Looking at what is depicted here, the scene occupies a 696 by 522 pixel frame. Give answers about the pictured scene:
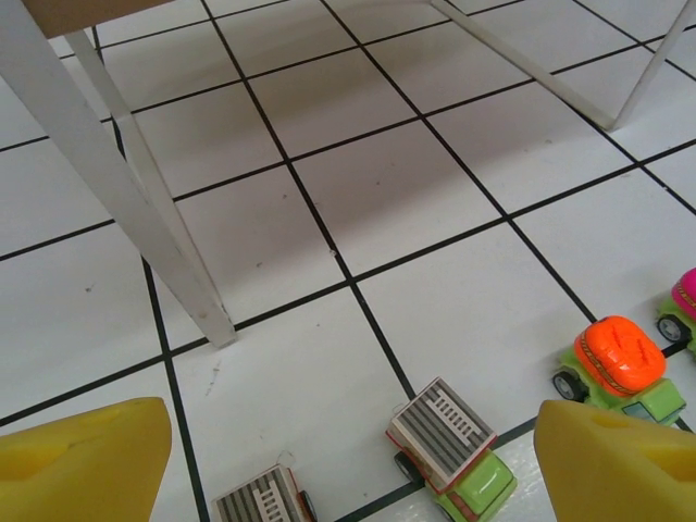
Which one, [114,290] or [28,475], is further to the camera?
[114,290]

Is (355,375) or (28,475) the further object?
(355,375)

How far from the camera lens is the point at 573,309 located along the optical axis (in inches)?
8.54

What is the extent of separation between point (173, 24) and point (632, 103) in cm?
37.0

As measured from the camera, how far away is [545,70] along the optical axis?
0.325 m

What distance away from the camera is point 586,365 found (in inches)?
6.93

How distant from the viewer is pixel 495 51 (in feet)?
1.124

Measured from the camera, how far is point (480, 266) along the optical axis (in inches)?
9.16

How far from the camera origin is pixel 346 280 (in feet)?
0.758

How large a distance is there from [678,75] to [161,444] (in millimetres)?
405

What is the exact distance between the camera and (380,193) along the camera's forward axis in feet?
0.865

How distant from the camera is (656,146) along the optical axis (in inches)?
10.91

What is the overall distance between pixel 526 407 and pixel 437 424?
61 mm

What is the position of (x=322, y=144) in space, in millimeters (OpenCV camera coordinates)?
(-16, -80, 289)

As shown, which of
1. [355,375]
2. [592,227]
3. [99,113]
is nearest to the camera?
[355,375]

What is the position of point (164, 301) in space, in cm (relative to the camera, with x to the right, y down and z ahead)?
(-9.6, 2.0, 22.8)

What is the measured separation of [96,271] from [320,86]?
0.662ft

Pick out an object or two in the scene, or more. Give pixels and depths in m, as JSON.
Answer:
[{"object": "orange-topped vehicle", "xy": [617, 363], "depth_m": 0.165}]
